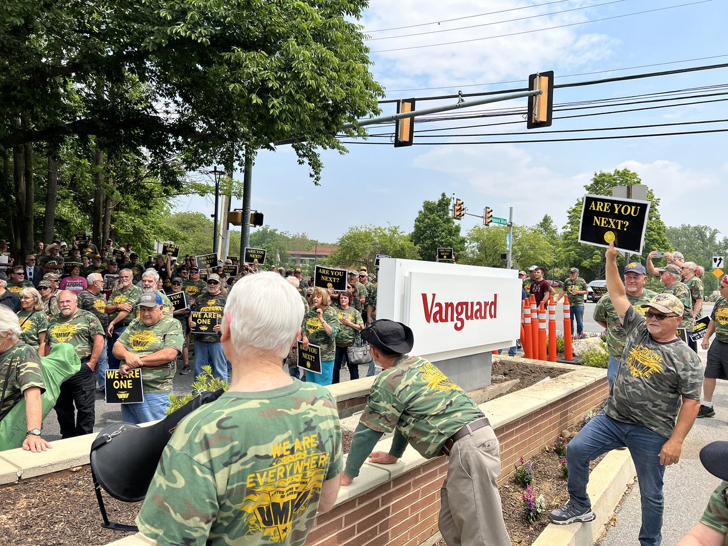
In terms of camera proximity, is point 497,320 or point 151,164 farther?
point 151,164

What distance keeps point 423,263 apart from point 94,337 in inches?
151

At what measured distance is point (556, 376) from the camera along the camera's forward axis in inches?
340

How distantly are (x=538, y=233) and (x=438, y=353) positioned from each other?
61.0m

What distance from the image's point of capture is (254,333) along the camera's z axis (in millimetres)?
1657

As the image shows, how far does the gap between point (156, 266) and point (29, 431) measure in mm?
14631

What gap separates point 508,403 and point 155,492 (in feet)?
16.1

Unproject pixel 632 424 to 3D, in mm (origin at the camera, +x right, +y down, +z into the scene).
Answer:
(2107, 1193, 4121)

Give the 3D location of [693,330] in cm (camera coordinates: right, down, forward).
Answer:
(531, 93, 845)

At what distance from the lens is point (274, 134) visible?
1102 centimetres

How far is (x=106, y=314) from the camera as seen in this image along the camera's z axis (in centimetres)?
887

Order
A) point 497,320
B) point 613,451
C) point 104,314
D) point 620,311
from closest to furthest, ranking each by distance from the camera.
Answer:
point 620,311, point 613,451, point 497,320, point 104,314

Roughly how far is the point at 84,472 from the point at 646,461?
4.27 m

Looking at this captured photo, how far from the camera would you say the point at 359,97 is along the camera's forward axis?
12.2 metres

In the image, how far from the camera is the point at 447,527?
3330 millimetres

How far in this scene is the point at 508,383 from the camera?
7863 millimetres

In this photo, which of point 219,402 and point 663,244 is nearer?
point 219,402

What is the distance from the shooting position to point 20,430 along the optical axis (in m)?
3.82

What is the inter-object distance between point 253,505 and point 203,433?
289mm

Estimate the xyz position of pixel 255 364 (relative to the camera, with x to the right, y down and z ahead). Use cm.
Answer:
(-35, 30, 169)

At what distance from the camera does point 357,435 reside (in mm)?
3266

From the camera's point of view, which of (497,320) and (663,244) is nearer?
(497,320)

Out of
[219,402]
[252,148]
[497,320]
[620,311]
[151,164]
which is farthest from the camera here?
[151,164]
